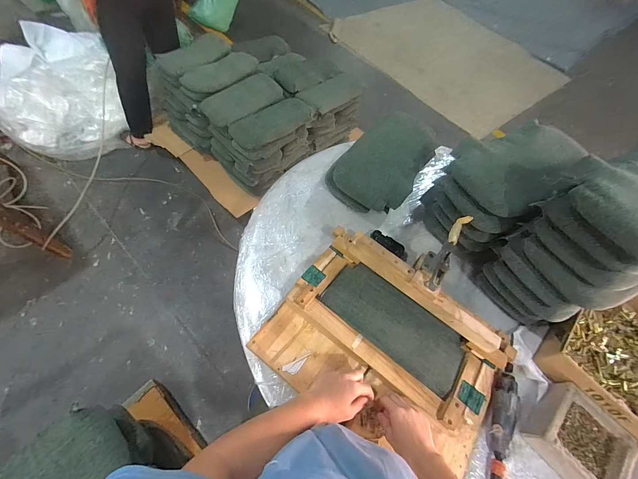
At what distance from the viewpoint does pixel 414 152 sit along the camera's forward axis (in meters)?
1.02

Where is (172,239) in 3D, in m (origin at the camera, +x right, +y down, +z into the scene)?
(-0.841, -0.001, 1.666)

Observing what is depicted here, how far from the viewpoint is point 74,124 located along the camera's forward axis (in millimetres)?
1807

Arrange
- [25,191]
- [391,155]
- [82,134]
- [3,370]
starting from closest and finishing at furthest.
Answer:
[391,155], [3,370], [25,191], [82,134]

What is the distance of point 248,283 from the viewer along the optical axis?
2.574 ft

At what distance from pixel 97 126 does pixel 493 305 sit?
2386mm

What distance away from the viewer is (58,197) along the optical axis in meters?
1.71

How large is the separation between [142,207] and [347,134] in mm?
1449

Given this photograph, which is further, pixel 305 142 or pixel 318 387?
pixel 305 142

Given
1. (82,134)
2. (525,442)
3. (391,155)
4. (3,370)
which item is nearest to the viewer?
(525,442)

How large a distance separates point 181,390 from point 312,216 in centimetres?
101.7

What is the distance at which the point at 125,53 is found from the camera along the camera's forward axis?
165.9cm

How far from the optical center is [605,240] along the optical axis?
50.8 cm

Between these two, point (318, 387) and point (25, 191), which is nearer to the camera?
point (318, 387)

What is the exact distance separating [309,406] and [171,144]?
6.654 ft

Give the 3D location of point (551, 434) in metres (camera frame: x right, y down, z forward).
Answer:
(0.496, 0.414, 0.617)

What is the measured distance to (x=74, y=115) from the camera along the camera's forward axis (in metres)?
1.81

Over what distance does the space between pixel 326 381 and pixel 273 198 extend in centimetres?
57.8

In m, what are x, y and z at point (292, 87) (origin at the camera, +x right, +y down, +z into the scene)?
(-0.159, -0.903, 1.722)

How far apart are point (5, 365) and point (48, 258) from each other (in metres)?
0.51

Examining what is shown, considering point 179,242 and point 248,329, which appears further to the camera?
point 179,242

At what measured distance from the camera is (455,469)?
0.62m

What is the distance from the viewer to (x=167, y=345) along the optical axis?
1.38m
